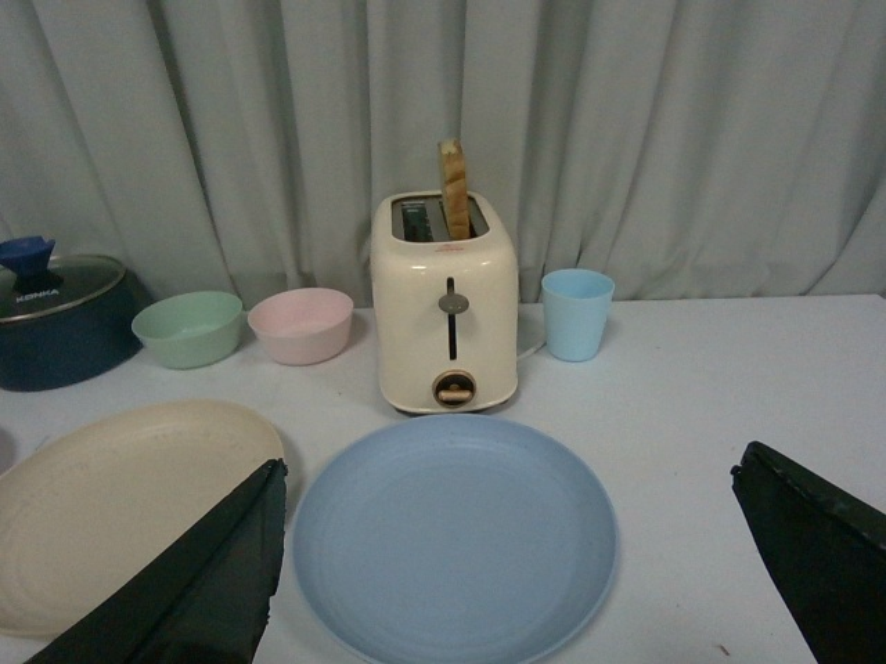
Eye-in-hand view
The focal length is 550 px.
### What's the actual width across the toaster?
126 mm

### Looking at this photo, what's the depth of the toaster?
456 mm

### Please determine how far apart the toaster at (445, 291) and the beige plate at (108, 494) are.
319 mm

